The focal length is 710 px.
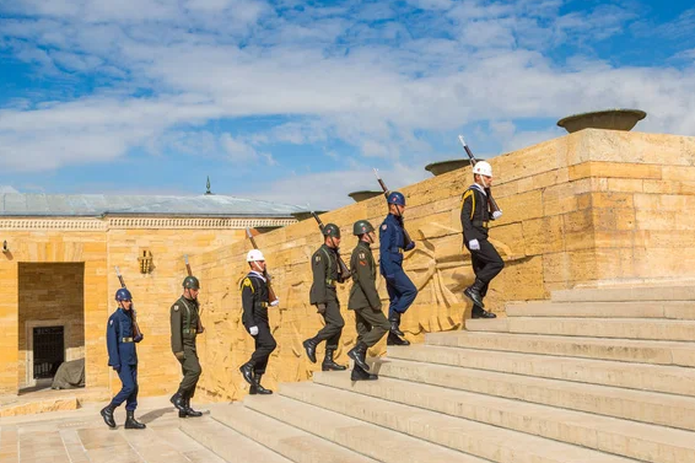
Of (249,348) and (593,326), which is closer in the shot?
(593,326)

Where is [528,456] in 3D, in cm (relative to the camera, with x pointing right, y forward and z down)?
(101, 394, 125)

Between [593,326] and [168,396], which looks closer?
[593,326]

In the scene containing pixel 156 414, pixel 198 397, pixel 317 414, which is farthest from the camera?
pixel 198 397

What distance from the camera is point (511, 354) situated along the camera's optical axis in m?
5.93

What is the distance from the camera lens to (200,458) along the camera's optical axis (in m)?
6.63

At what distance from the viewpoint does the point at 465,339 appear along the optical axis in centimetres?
684

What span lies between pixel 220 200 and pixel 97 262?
15.3 ft

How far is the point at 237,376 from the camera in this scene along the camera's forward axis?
1689cm

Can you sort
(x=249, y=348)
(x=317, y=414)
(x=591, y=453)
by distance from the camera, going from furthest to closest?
(x=249, y=348)
(x=317, y=414)
(x=591, y=453)

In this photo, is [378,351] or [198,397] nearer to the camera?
[378,351]

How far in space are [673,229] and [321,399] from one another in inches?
156

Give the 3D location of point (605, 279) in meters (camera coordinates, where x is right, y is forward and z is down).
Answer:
(2.53, 6.94, 0.47)

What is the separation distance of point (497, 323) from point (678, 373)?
105 inches

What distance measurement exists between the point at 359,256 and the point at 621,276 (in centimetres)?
261

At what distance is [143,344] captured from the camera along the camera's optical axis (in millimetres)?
20674

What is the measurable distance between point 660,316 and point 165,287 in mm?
17628

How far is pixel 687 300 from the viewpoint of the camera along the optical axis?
5486 mm

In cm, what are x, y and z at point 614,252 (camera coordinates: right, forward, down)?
(263, 699, 21)

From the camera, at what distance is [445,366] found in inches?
253

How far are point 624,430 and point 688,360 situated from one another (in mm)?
884

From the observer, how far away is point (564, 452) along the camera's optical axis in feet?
12.8

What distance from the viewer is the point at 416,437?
5.13 m
